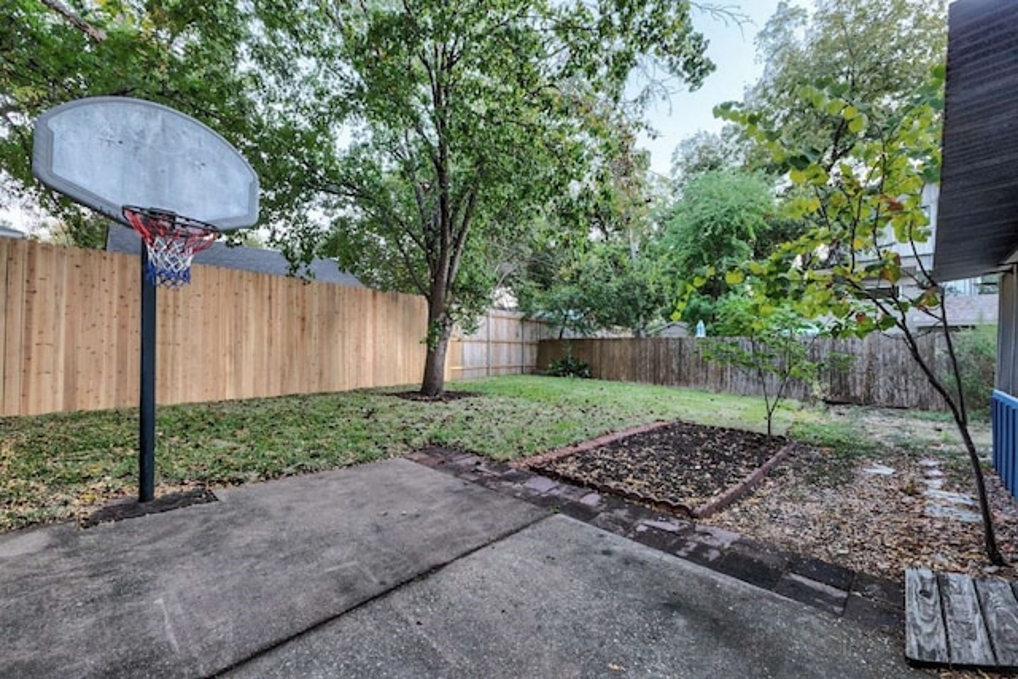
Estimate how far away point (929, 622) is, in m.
1.681
